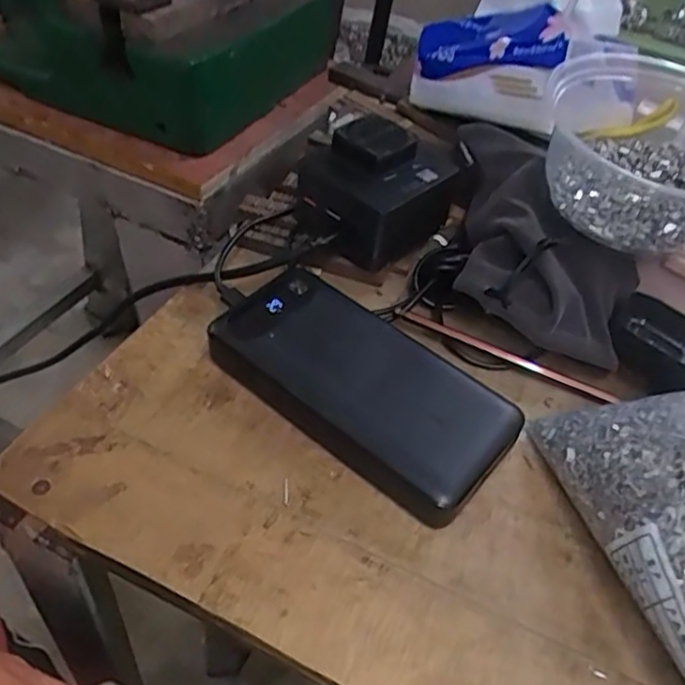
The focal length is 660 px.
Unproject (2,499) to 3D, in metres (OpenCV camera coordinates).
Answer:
(-0.153, 0.071, 0.299)

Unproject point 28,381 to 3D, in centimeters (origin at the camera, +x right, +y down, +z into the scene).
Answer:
(-59.6, 7.4, 125.9)

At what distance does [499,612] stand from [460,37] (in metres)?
0.40

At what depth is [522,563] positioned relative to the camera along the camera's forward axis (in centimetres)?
29.6

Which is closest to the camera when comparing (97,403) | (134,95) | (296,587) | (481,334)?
(296,587)

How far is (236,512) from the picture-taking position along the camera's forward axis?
11.81 inches

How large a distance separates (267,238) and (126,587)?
0.894 ft

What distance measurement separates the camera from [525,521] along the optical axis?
30.9 cm

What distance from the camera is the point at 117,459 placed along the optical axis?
31.3 centimetres

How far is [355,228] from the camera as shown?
39.6 centimetres

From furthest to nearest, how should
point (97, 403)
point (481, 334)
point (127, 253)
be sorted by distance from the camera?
point (127, 253) > point (481, 334) > point (97, 403)

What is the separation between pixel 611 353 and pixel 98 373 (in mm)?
279

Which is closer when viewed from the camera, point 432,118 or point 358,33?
point 432,118

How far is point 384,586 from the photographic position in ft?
0.92

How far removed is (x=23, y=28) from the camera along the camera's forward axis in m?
0.58

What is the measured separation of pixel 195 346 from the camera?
0.37m

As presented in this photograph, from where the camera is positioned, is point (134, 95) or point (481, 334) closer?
point (481, 334)

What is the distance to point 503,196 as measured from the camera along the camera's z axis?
400mm

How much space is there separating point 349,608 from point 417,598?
0.03 meters

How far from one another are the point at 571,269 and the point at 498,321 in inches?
1.97

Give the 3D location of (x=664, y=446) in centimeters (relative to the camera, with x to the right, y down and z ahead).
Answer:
(13.3, 4.3, 27.3)

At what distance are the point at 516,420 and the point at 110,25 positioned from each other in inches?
17.25

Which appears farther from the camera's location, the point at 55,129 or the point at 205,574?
the point at 55,129
